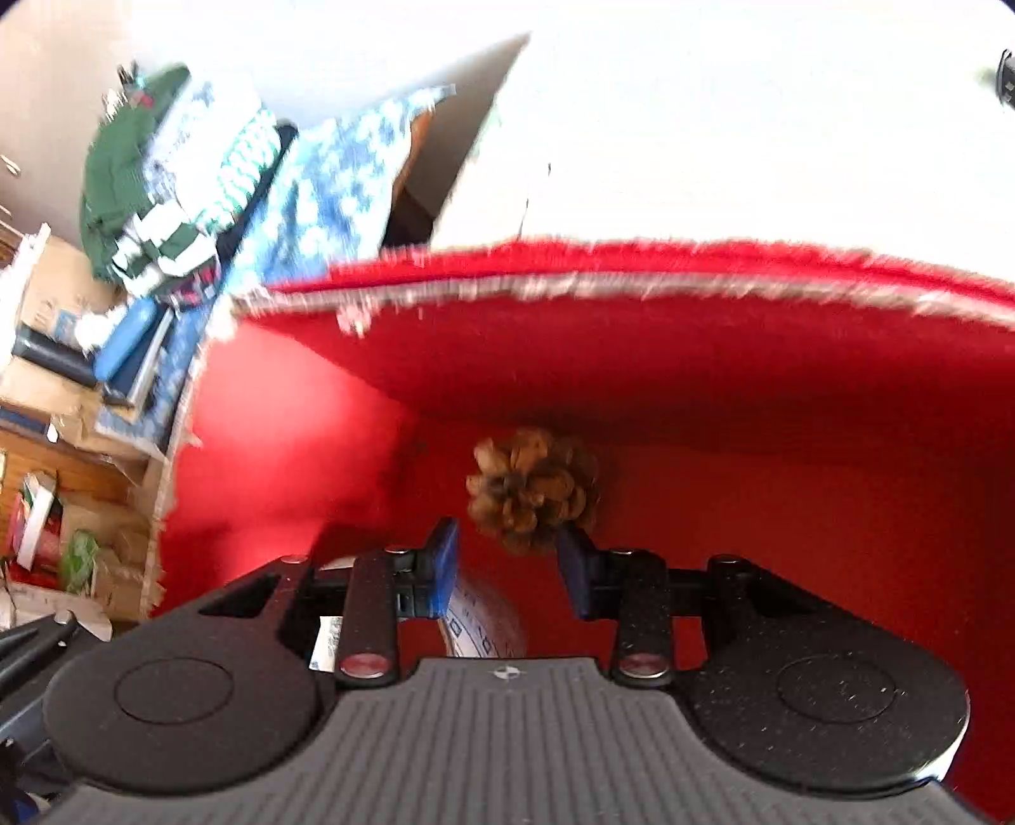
Please work out how wide the scaly brown pine cone is. Answer in inches.
Around 1.9 inches
I want to know how far the scaly brown pine cone is from the camera. Answer in inches.
Around 6.4 inches
